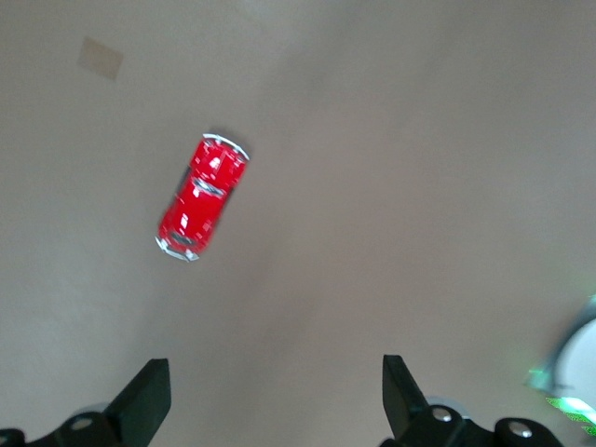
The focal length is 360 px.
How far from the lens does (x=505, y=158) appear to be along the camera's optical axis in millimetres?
399

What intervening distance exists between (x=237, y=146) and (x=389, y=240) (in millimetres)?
190

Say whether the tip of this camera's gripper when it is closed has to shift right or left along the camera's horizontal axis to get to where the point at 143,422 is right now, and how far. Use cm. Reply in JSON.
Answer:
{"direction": "left", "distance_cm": 4.5}

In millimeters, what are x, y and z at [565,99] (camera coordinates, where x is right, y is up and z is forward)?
(293, 142, 395)

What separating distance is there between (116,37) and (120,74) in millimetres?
27

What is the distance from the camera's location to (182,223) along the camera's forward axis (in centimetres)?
31.4

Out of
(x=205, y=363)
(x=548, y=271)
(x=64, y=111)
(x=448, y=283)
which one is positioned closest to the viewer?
(x=64, y=111)

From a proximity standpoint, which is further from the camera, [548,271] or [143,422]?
[548,271]

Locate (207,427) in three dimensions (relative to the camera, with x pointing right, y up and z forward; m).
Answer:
(-0.107, -0.229, 0.409)

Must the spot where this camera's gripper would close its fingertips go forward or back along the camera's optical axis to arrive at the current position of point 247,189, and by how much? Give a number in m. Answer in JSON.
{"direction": "forward", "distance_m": 0.182}

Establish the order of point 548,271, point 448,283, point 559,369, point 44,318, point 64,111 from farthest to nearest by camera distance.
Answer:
point 559,369 → point 548,271 → point 448,283 → point 44,318 → point 64,111

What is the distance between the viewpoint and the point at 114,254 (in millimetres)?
334

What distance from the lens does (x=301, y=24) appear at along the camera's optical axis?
12.40 inches

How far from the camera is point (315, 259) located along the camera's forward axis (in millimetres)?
382

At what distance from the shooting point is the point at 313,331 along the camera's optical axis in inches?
15.96

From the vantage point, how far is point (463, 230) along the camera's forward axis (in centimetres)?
41.3

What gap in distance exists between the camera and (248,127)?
1.083 ft

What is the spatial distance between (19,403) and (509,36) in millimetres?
609

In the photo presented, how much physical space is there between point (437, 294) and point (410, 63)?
0.260 metres

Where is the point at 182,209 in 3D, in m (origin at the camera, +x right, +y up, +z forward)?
(-0.102, 0.015, 0.312)

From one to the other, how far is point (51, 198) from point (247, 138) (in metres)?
0.177

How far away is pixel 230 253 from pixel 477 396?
1.315 ft

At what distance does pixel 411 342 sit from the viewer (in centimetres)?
44.2

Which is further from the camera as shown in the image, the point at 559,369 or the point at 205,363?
the point at 559,369

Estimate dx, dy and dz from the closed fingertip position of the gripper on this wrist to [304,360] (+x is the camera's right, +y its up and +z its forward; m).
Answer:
(0.014, -0.091, 0.250)

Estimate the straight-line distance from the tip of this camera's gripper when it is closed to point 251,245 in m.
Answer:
0.206

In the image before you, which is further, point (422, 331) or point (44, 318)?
point (422, 331)
